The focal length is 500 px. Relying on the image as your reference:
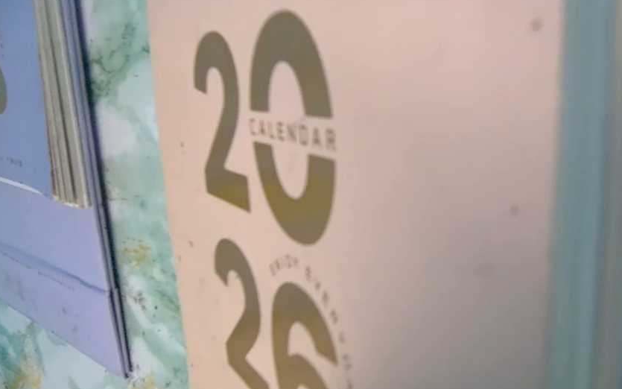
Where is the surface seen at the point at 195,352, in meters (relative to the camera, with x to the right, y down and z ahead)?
(-0.036, 0.049, 0.176)

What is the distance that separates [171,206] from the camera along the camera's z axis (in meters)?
0.176

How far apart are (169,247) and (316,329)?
0.383 feet

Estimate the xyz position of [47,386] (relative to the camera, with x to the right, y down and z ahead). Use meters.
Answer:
(-0.142, 0.100, 0.311)

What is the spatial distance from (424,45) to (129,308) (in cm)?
19.8

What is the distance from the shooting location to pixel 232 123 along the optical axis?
0.378 feet

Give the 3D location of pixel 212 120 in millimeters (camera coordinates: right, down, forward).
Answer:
(-22, -17, 127)

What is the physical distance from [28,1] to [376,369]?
198 millimetres

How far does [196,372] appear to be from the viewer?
18.2 cm

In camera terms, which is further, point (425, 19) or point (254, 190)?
point (254, 190)

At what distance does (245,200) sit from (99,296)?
0.141 m

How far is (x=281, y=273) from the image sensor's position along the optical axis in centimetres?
10.0

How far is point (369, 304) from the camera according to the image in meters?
0.073

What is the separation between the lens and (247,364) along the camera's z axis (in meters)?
0.128

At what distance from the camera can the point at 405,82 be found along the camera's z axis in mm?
60

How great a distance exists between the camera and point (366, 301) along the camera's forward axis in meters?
0.074

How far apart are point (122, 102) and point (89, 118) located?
2.6 centimetres

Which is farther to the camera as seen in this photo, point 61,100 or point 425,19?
point 61,100

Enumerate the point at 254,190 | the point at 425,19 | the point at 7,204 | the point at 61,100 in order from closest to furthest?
the point at 425,19, the point at 254,190, the point at 61,100, the point at 7,204

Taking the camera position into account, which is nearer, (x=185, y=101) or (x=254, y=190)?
(x=254, y=190)

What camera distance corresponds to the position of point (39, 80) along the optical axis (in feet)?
0.701

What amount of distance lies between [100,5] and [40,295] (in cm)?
14.7

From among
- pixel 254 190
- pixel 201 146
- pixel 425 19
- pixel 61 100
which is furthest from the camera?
pixel 61 100
